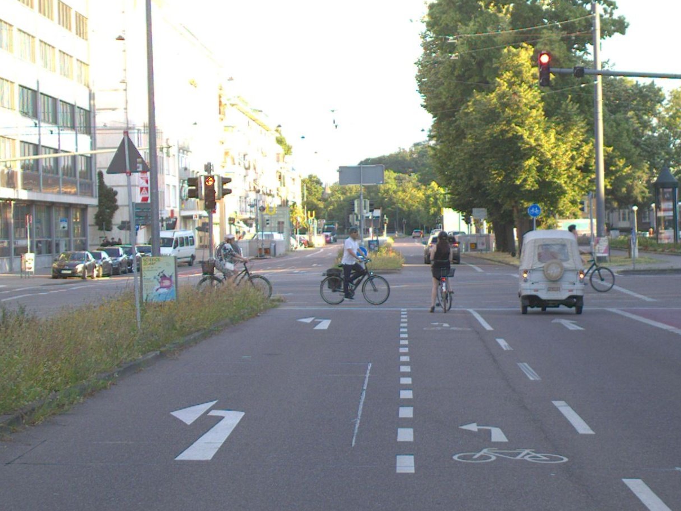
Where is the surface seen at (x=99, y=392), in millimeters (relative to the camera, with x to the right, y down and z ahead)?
(-2319, 1311, 18596)

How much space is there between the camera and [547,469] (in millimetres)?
13011

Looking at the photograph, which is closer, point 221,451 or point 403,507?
point 403,507

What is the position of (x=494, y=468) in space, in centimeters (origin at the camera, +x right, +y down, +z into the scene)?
(104, 143, 1299)

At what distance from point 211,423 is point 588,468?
4091 millimetres

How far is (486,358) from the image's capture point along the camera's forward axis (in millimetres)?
24724

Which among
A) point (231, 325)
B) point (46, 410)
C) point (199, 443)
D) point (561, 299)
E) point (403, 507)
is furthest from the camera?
point (561, 299)

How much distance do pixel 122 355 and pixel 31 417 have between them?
18.6 ft

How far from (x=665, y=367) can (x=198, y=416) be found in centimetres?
823

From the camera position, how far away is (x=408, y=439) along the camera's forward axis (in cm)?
1477

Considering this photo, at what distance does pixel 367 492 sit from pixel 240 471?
4.31 feet

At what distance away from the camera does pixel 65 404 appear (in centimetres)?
1656

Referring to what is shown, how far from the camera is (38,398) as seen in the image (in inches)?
633

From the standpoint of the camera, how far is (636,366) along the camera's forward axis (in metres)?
23.2

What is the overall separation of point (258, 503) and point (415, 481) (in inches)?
54.6

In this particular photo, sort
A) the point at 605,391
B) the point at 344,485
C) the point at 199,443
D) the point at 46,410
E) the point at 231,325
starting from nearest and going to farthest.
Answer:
1. the point at 344,485
2. the point at 199,443
3. the point at 46,410
4. the point at 605,391
5. the point at 231,325

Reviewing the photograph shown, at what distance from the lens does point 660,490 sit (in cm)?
1187

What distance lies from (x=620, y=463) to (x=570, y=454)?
44cm

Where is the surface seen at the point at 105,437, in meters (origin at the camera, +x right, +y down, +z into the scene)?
(-1.80, 1.39, 14.82)

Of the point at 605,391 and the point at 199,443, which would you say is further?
the point at 605,391

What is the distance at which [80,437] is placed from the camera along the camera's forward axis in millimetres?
14942

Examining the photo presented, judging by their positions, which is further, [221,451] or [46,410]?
[46,410]

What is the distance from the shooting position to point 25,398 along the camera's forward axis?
15.6 metres
